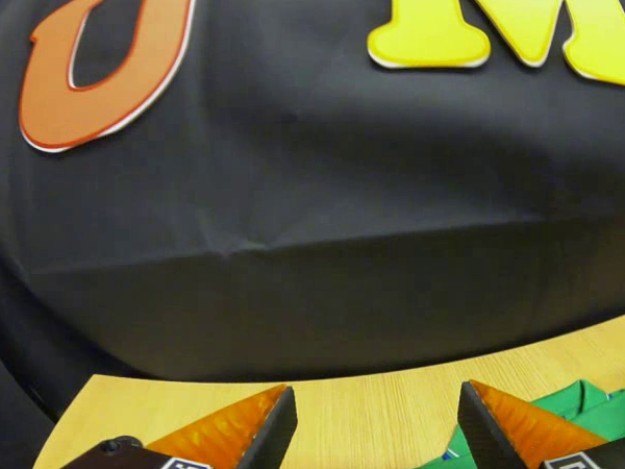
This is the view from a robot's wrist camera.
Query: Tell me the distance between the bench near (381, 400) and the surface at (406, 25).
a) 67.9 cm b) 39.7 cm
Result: b
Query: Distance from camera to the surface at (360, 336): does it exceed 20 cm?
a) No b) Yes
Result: b
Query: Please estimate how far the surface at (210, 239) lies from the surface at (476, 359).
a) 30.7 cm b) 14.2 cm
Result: a
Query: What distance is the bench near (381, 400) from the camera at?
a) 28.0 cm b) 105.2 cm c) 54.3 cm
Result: a
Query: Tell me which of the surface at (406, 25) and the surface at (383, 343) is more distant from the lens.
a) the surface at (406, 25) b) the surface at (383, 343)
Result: b
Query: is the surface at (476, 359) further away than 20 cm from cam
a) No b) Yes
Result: b
